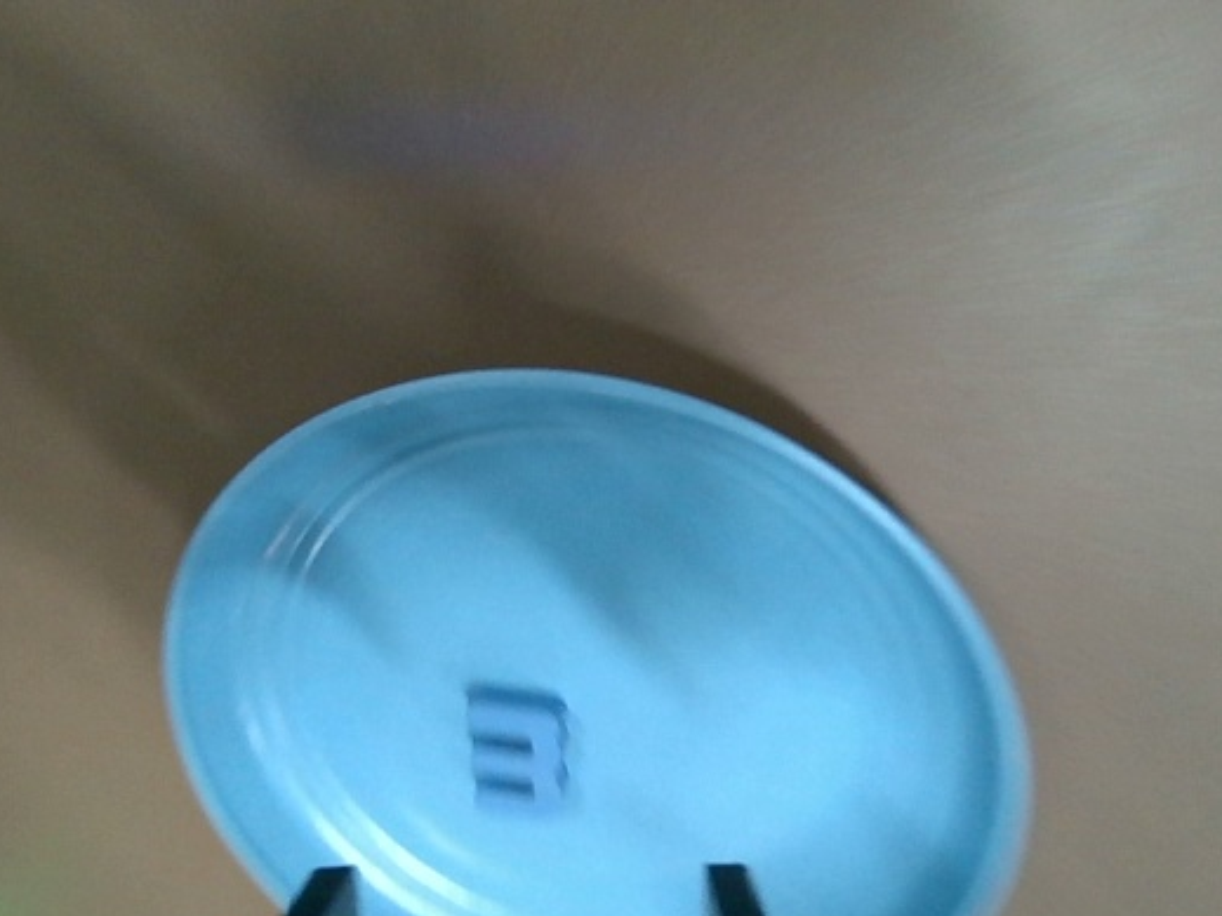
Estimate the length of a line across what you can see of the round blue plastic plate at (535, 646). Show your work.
True span ≈ 19.2 cm
Edges: (202, 520), (992, 915)
Span in the image = sqrt((992 - 202)^2 + (915 - 520)^2) = 883 px
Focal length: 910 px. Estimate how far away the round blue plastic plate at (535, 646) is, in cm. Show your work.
Depth = focal length * true span / span in the image = 910 * 19.2 / 883 = 19.8 cm
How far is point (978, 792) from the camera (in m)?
0.195
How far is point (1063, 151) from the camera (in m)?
0.151
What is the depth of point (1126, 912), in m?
0.224
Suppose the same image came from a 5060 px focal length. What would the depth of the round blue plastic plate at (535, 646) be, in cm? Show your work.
Depth = focal length * true span / span in the image = 5060 * 19.2 / 883 = 110.0 cm
